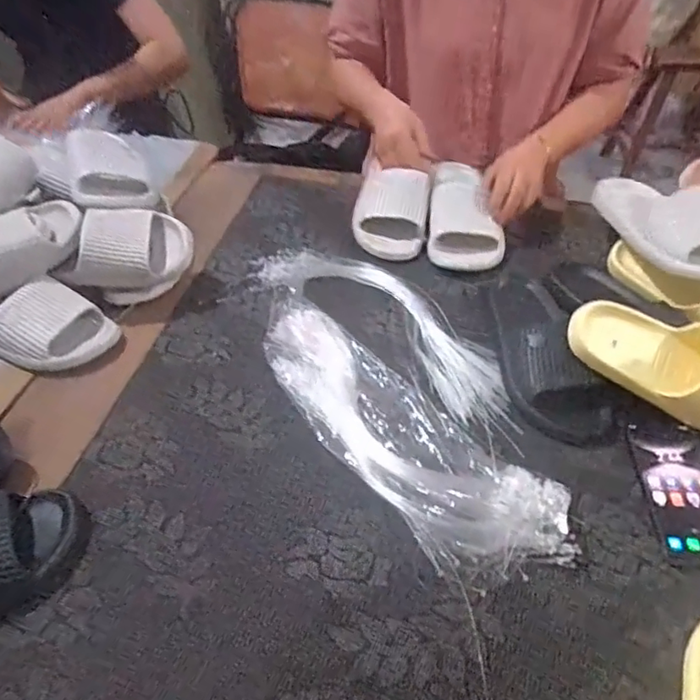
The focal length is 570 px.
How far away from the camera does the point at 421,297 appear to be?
0.81 meters

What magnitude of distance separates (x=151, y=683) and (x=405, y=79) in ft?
3.05

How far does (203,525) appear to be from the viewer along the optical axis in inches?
21.93

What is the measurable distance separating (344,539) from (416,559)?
0.07 m

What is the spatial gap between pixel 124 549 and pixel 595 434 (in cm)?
49.7

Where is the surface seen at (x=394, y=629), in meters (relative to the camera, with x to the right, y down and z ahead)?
(0.039, 0.242, 0.484)

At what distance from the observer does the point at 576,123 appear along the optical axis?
0.95 meters

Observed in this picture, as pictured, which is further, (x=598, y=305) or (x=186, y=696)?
(x=598, y=305)

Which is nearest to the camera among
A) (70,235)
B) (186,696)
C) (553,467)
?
(186,696)

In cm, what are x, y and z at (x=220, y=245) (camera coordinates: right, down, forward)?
(-19.5, -15.6, 87.7)

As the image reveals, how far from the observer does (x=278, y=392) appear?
0.67 m

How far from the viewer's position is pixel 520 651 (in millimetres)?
469

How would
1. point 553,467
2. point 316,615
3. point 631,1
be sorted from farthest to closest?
point 631,1 → point 553,467 → point 316,615

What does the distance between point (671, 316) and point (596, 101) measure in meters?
0.42

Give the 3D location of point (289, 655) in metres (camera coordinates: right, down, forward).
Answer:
(-0.051, 0.257, 0.470)

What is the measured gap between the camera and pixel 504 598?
0.50 metres

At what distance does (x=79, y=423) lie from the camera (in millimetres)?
642

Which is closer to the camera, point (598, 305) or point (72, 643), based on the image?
point (72, 643)

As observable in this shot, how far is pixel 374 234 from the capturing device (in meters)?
0.87

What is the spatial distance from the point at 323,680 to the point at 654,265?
62.4 cm

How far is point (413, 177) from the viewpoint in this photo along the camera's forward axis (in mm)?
888

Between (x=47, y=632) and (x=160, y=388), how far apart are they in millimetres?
279

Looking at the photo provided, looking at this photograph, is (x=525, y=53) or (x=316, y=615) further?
(x=525, y=53)
